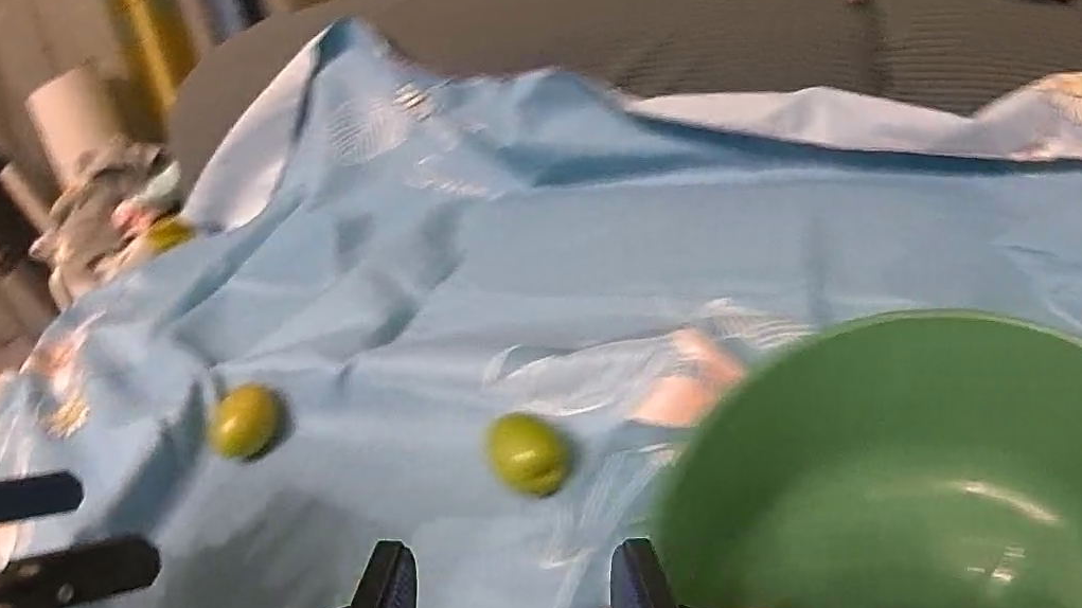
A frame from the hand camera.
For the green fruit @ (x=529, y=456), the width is 4 cm.
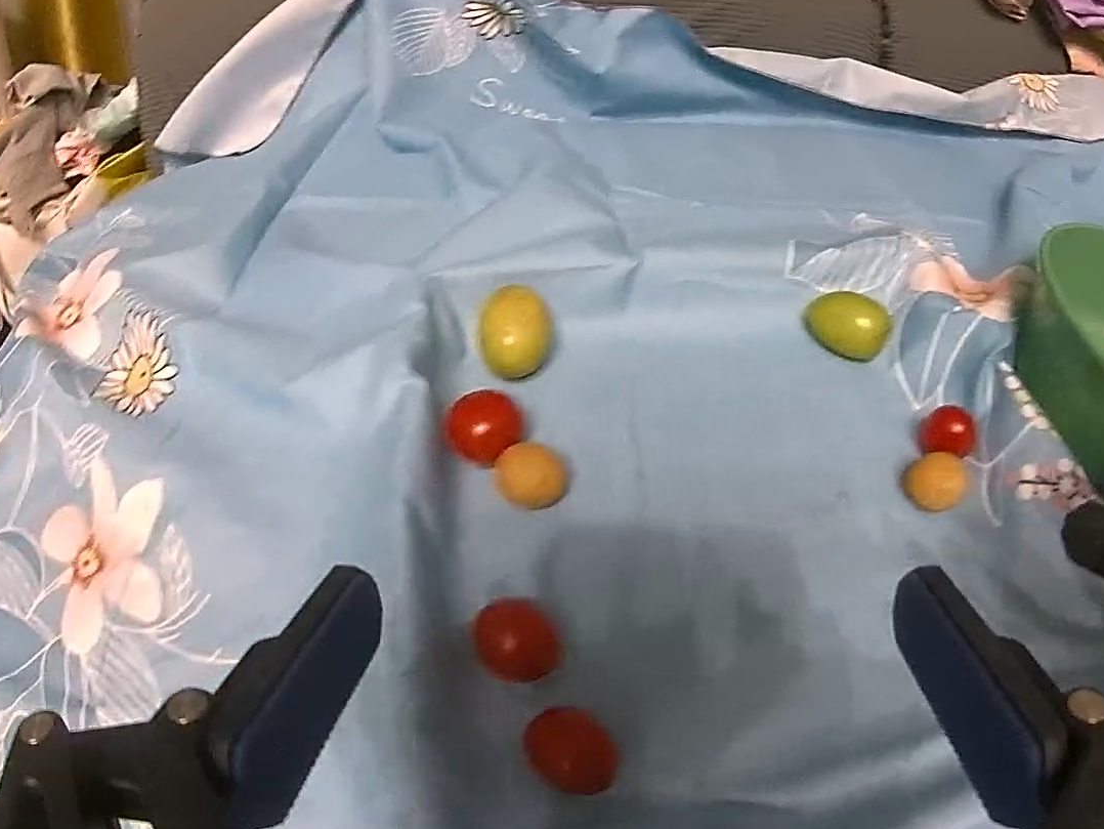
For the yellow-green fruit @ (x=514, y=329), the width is 3 cm.
